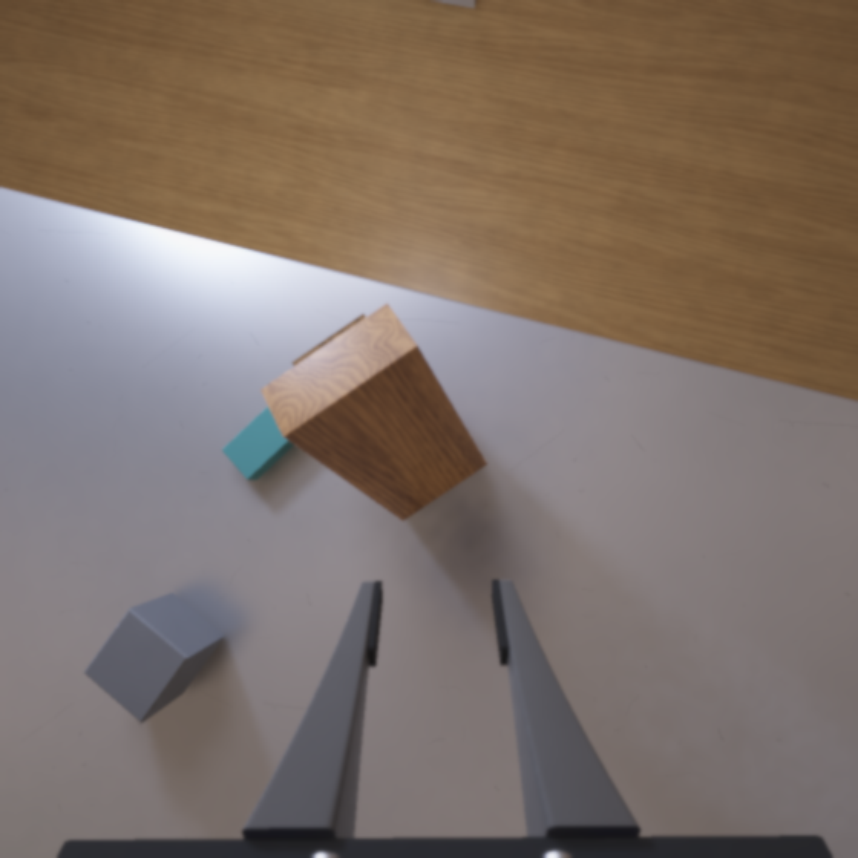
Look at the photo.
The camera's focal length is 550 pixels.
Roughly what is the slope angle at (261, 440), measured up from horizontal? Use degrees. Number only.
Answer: 0
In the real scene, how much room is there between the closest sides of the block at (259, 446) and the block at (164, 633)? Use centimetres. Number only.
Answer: 10.0
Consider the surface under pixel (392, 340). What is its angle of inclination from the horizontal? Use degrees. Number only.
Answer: 21
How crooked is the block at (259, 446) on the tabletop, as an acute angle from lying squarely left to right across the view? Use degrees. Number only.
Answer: 43
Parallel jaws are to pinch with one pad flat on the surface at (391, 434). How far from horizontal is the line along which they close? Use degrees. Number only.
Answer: 21
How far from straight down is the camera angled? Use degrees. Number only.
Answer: 8
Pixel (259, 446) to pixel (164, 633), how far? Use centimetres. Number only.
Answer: 13.0
